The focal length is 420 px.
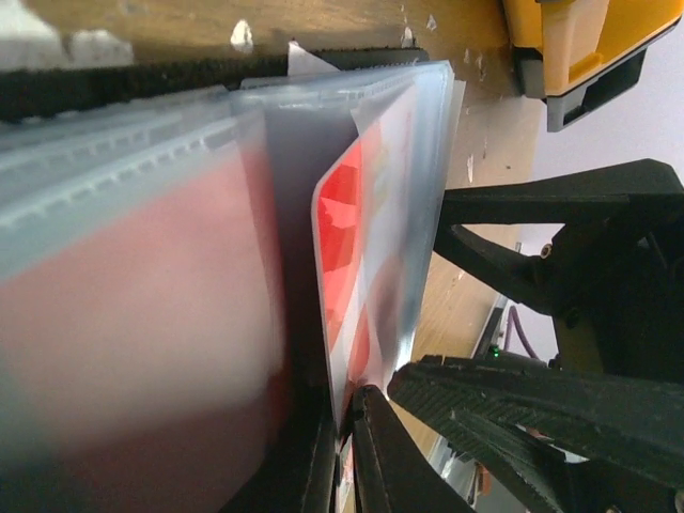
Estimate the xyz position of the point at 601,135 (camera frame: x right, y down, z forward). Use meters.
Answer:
(0.359, -0.173, 0.571)

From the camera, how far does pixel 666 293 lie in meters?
0.12

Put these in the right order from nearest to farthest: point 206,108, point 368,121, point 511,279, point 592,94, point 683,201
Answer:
point 206,108, point 368,121, point 683,201, point 511,279, point 592,94

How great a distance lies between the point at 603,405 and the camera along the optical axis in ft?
0.27

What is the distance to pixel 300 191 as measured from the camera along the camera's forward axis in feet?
0.21

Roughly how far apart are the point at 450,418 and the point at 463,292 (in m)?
0.19

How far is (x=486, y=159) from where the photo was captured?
256 millimetres

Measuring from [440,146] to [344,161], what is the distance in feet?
0.17

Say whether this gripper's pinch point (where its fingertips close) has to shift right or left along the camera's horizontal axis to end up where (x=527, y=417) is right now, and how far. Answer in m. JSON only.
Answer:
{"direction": "right", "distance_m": 0.038}

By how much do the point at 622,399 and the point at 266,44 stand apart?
93mm

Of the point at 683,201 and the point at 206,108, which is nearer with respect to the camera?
the point at 206,108

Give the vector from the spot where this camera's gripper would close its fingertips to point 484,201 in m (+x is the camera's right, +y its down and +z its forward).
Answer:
(0.044, -0.052, 0.033)

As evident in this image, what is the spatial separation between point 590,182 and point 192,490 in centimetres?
13.4

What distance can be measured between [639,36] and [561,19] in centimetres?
10.8

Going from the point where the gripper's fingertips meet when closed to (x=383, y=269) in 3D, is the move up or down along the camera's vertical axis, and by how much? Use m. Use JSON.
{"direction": "up", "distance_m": 0.032}

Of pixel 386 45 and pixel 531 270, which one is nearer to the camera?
pixel 386 45

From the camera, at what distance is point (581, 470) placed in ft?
0.36

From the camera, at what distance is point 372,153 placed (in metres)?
0.07

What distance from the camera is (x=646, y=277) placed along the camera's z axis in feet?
0.42

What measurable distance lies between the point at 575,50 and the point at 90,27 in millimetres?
215

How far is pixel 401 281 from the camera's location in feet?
0.34

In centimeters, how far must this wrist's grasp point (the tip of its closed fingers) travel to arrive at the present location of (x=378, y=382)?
1.7

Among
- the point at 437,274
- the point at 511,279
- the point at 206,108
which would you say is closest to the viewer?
the point at 206,108

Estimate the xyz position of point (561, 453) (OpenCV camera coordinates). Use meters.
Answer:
(0.061, 0.053, 0.115)

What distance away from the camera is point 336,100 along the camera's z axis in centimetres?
6.5

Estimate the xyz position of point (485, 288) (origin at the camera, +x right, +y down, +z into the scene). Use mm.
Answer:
(135, 25, 389)
